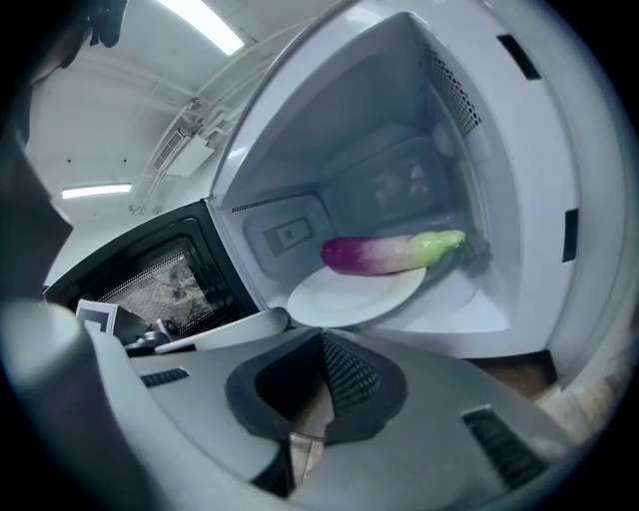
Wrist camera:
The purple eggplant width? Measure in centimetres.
about 3.7 cm
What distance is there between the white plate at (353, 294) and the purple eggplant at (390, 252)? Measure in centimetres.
about 5.7 cm
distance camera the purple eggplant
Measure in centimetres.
about 14.2 cm
